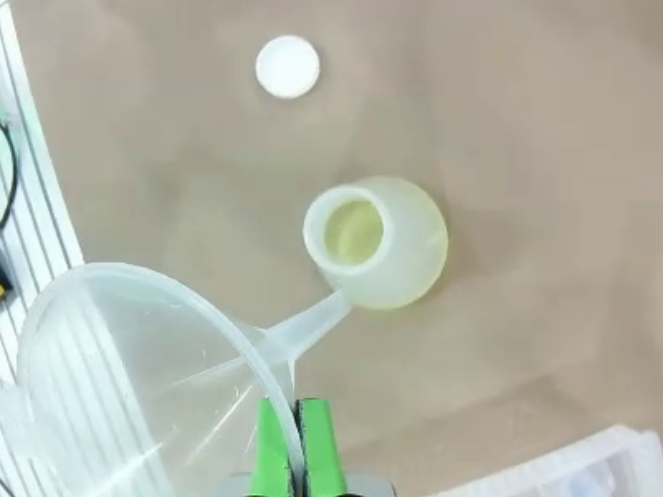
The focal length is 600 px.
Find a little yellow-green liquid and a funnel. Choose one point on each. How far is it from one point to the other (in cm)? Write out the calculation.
Little yellow-green liquid: at (354, 227), depth ≈ 32.0 cm
Funnel: at (144, 383), depth ≈ 17.1 cm
Offset across the image ≈ 10.2 cm
Depth offset = 32.0 - 17.1 = 14.9 cm
Total distance = sqrt(offset across the image^2 + depth offset^2) = sqrt(10.2^2 + 14.9^2) = 18.1 cm
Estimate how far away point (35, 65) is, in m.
0.571
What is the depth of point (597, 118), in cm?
41.7
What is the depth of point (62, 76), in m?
0.560
